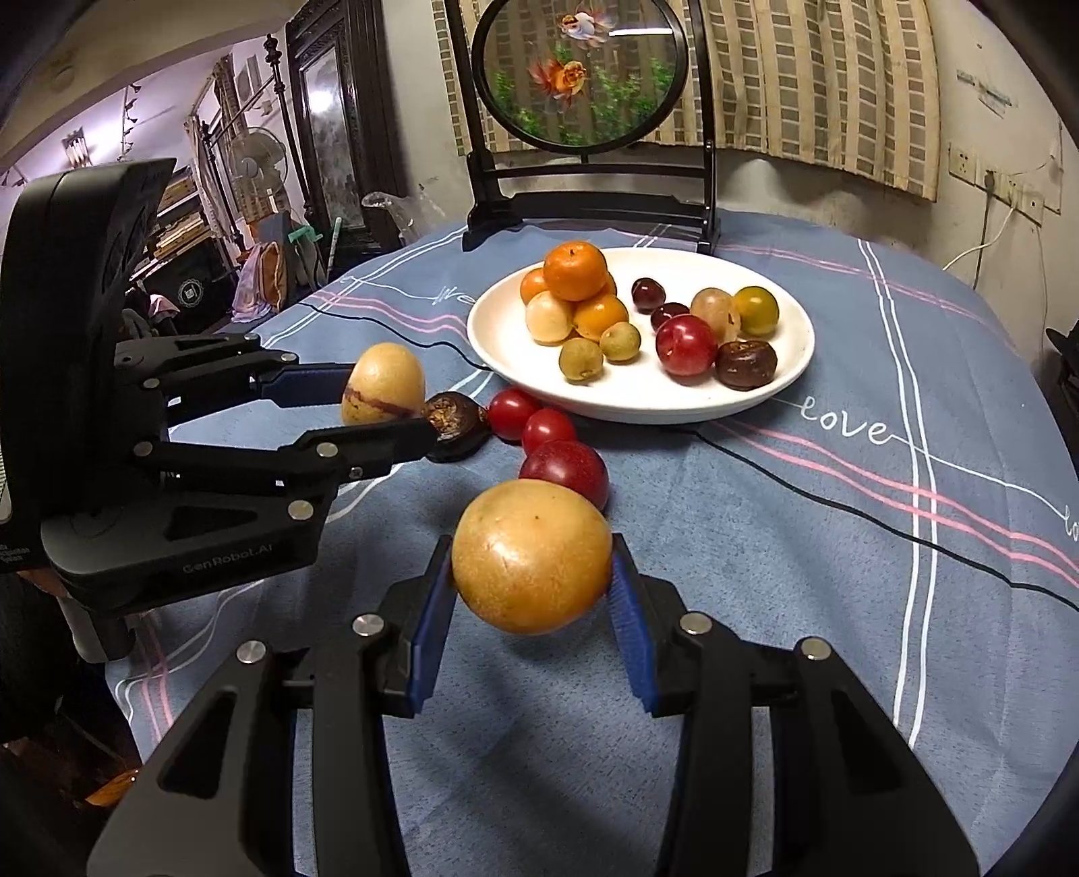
Q: Imagine showing someone this image flipped left-to-right; which object would they see farther right, the dark brown fruit at (743, 363) or the golden round fruit at (530, 558)?
A: the golden round fruit
Q: Suppose a straight sweep across the picture passes the golden round fruit at (530, 558) and then the dark brown fruit at (743, 363). Does it end on the left or right side?
A: right
Q: At a constant speed, which of the golden round fruit at (530, 558) or the dark brown fruit at (743, 363) would the camera reach sooner if heading straight for it?
A: the golden round fruit
